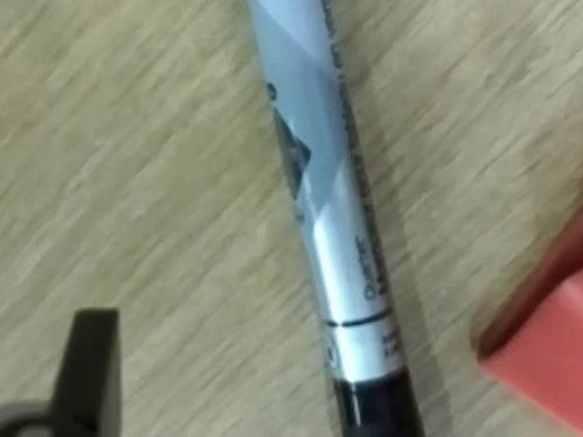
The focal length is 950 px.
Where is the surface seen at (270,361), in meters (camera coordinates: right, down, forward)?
(-0.005, 0.033, 0.218)

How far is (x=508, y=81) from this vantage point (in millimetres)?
203

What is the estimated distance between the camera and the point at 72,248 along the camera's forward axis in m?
0.21

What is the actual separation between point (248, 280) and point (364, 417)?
0.04 meters

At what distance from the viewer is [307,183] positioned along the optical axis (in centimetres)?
19.4

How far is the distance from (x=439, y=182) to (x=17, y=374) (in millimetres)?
106

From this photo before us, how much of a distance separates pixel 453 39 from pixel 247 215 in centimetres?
5.7

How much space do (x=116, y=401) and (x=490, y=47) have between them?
108 mm

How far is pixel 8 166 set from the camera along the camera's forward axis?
0.20m

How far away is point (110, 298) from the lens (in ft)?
0.69

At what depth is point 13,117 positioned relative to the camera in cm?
19.9

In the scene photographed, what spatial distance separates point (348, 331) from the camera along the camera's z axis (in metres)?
0.20

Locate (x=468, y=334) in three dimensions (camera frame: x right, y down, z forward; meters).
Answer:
(0.039, 0.026, 0.219)

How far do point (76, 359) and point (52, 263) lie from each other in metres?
0.08

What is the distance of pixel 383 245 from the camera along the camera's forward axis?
21.1cm

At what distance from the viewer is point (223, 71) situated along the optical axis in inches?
7.85

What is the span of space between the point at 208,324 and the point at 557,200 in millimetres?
81

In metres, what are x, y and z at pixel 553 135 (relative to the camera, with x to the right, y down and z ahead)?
(0.054, -0.017, 0.206)
